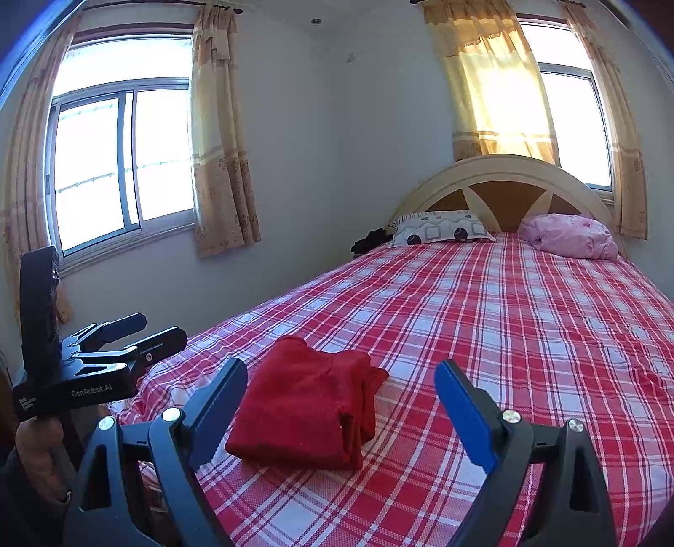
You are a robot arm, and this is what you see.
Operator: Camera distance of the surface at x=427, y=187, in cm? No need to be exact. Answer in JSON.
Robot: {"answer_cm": 174}
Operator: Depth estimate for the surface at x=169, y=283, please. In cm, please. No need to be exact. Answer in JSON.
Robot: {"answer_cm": 122}
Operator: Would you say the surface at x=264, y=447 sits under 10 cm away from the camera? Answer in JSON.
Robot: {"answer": false}
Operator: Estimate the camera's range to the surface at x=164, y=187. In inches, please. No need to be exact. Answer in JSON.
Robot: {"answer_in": 47}
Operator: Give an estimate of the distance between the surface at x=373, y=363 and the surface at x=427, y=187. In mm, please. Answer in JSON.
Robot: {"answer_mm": 1650}
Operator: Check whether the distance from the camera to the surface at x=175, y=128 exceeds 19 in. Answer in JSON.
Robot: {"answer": true}
